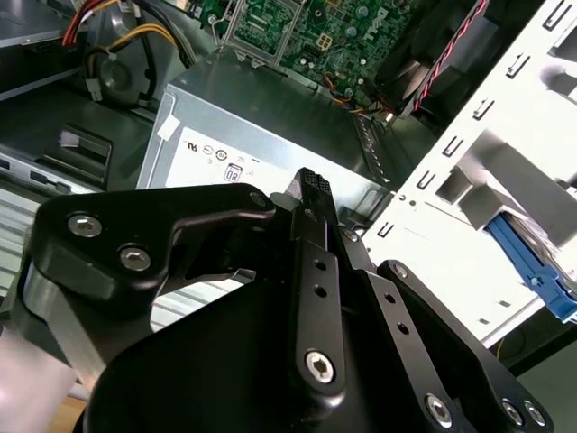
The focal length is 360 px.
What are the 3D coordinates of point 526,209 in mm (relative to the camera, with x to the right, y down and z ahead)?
(200, -4, 295)

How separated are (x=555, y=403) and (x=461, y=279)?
175.2 cm

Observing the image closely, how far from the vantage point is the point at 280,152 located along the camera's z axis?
20.6 cm

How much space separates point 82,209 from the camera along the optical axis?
3.00 inches

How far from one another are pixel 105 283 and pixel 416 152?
213mm

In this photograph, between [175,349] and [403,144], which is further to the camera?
[403,144]

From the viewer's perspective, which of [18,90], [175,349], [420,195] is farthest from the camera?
[18,90]

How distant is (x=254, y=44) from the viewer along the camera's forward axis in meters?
0.29

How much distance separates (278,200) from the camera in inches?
5.21

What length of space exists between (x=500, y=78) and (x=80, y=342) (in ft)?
0.62

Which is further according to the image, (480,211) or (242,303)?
(480,211)

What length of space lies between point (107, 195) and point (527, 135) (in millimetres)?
390

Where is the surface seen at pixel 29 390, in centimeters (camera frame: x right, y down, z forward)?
(-27.6, 18.8, 37.8)

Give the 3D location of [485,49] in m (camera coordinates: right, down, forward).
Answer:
(0.095, -0.079, 0.168)

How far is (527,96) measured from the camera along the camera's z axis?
327 millimetres

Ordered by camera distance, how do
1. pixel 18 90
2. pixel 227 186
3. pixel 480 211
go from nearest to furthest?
pixel 227 186, pixel 18 90, pixel 480 211

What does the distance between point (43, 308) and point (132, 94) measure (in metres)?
0.31

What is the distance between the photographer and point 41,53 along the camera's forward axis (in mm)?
259

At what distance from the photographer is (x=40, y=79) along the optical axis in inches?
10.66

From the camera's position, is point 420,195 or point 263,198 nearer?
point 263,198

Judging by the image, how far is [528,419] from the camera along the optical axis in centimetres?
7.7

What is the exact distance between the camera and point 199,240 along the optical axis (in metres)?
0.10

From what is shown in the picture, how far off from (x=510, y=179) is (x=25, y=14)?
423 millimetres
